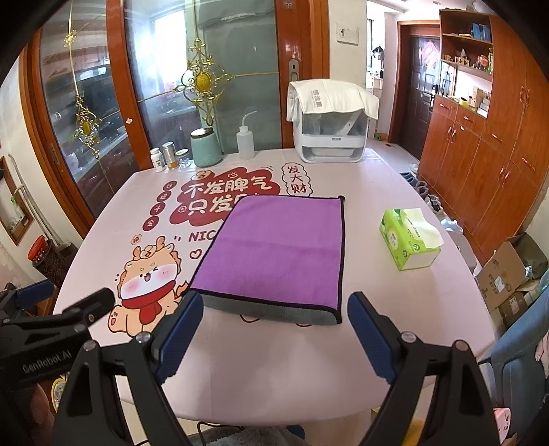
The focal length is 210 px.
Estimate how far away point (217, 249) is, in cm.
45.3
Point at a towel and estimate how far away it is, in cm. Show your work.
Location: (273, 262)
Edges: (204, 255), (342, 261)
Size in pixels = √((342 − 204)² + (261 − 255)²) = 138 px
Real size ≈ 29.6 cm
Depth = focal length × real size / size in pixels = 210 × 29.6 / 138 = 45.0 cm
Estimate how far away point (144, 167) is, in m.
0.81
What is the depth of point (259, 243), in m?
0.46
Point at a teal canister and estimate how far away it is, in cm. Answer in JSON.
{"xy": [205, 143], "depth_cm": 68.0}
